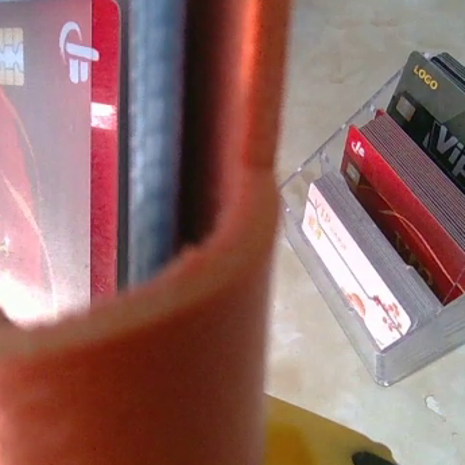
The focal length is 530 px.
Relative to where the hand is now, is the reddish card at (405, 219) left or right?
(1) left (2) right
(2) right
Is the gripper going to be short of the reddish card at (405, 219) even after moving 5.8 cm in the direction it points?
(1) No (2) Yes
(2) Yes
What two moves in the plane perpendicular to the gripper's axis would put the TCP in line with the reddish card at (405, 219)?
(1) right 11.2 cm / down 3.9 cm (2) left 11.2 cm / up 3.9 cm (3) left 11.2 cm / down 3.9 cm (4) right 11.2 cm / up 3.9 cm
(1) right 11.2 cm / down 3.9 cm
